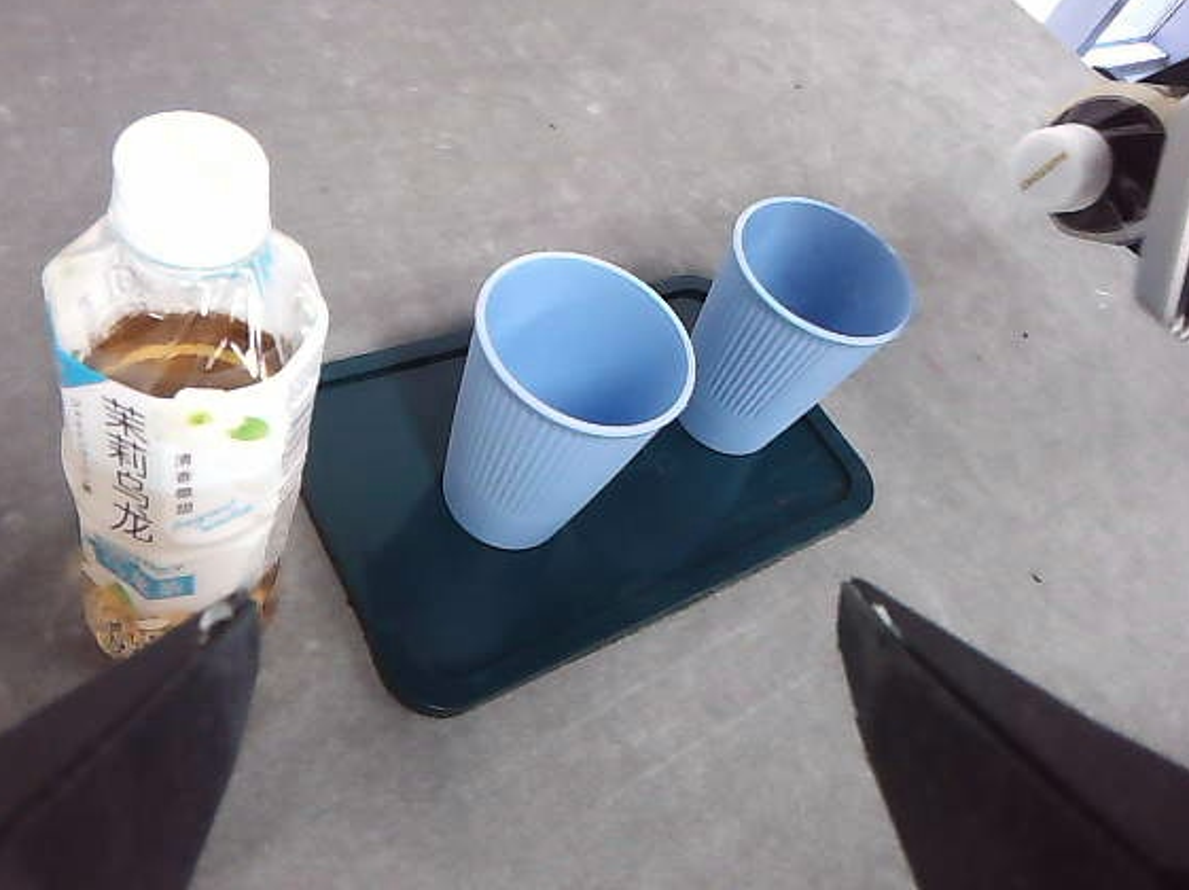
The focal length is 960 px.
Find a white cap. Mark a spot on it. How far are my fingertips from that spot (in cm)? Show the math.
Where the fingertips would meet: pixel (559, 613), depth: about 12.3 cm
White cap: pixel (189, 170), depth: about 20.5 cm
Forward = object depth - fingertip depth = 20.5 - 12.3 = 8.2 cm
Right of the fingertips: about -7.8 cm
Down from the fingertips: about -7.5 cm
Total distance = sqrt(forward^2 + right^2 + down^2) = sqrt(8.2^2 + (-7.8)^2 + (-7.5)^2) = 13.6 cm
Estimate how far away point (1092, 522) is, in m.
0.532
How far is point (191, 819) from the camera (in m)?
0.104
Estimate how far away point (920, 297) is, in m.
0.606
